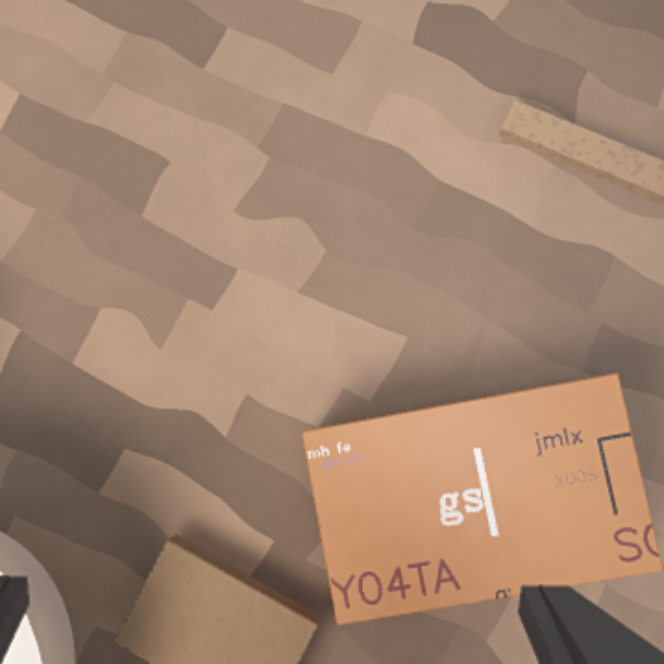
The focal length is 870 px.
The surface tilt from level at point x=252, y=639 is 0°.
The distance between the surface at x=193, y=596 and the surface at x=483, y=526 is 0.152m.
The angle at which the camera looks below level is 83°.
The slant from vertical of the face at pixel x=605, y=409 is 90°.
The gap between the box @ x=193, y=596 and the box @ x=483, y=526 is 0.013m.
